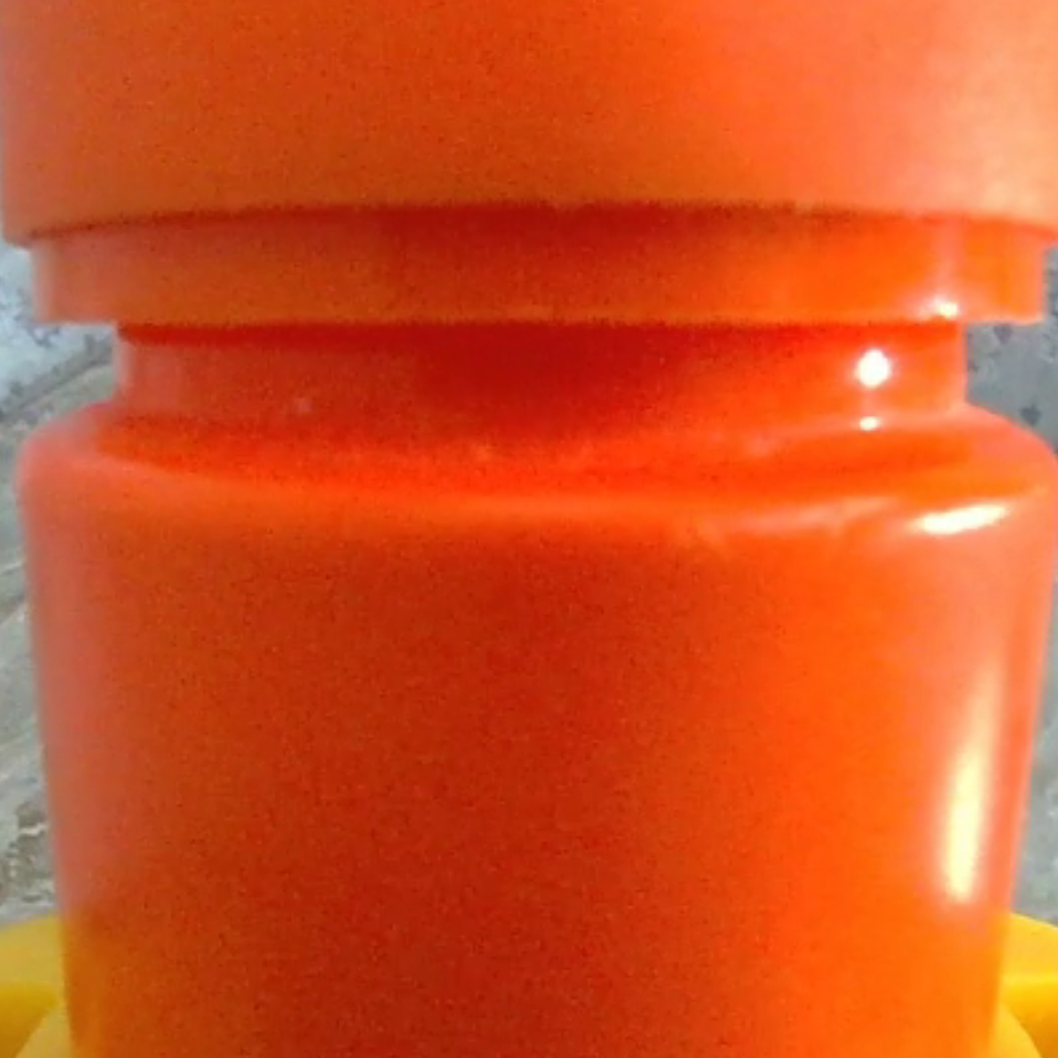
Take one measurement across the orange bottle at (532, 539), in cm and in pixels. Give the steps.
Physical size ≈ 5.1 cm
Edge pixels: (28, 539), (1056, 539)
Size in the image = 1056 - 28 = 1028 px
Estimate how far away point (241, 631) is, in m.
0.04
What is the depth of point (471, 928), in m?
0.05
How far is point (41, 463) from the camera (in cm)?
5.3
